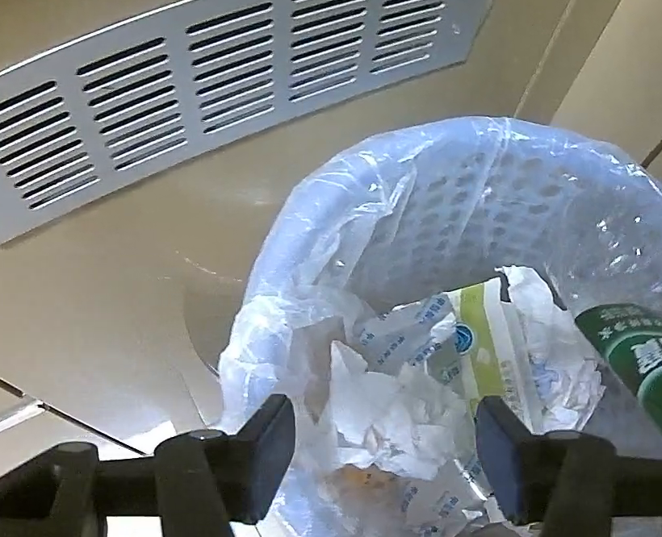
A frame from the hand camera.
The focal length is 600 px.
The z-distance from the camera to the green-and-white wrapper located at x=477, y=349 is 319 mm.
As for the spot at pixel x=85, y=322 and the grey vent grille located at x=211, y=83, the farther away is the spot at pixel x=85, y=322.
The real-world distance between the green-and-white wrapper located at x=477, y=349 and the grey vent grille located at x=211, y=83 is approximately 200 mm.
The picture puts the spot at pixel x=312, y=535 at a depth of 206 mm.
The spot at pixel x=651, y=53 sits 281 mm from the camera.
